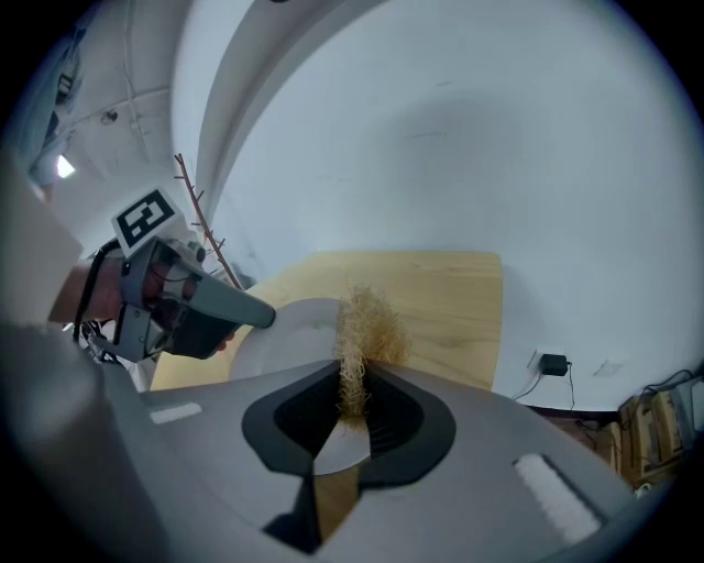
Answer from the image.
If I'm looking through this camera, how far away is the scrubber located at (361, 342)?
=> about 10.4 cm
If I'm looking through this camera, how far away is the point at (487, 161)?
=> about 19.2 cm
If I'm looking through this camera, how far away is the point at (213, 283)?
=> about 12.0 cm
